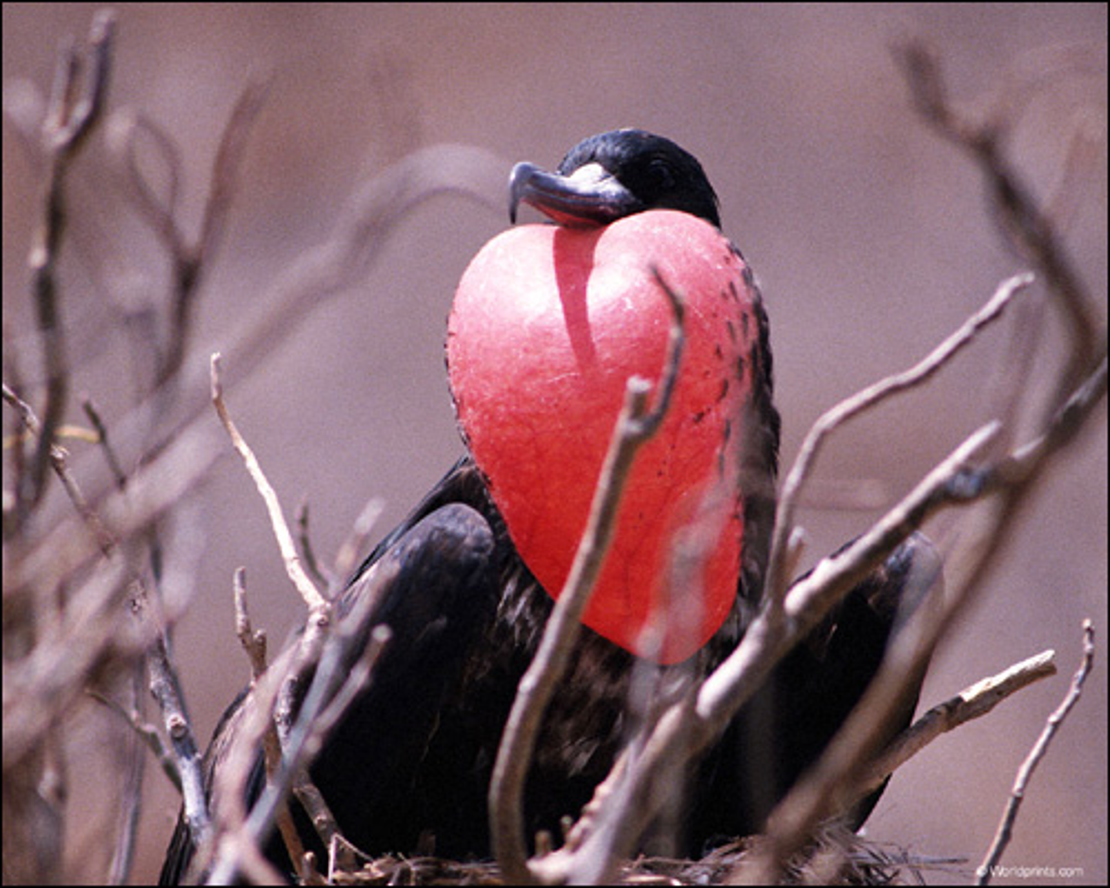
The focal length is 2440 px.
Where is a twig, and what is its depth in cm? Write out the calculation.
Position in the image: (576, 602)
Endpoints: (496, 855), (678, 296)
Size in pixels = √((678 − 496)² + (855 − 296)²) = 588 px
Physical size ≈ 27.3 cm
Depth = focal length × physical size ÷ size in pixels = 2440 × 27.3 ÷ 588 = 113.3 cm
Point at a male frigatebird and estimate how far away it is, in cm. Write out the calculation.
Position in the image: (536, 516)
Endpoints: (482, 855), (682, 149)
Size in pixels = √((682 − 482)² + (855 − 149)²) = 734 px
Physical size ≈ 48.6 cm
Depth = focal length × physical size ÷ size in pixels = 2440 × 48.6 ÷ 734 = 161.6 cm
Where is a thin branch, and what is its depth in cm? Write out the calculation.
Position in the image: (52, 227)
Endpoints: (21, 520), (96, 14)
Size in pixels = √((96 − 21)² + (520 − 14)²) = 512 px
Physical size ≈ 23.8 cm
Depth = focal length × physical size ÷ size in pixels = 2440 × 23.8 ÷ 512 = 113.4 cm
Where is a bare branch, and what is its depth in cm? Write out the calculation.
Position in the image: (864, 405)
Endpoints: (767, 589), (1024, 274)
Size in pixels = √((1024 − 767)² + (589 − 274)²) = 407 px
Physical size ≈ 19.2 cm
Depth = focal length × physical size ÷ size in pixels = 2440 × 19.2 ÷ 407 = 115.1 cm
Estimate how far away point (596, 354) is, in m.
1.444
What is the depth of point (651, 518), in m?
1.459
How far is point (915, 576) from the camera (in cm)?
174.9
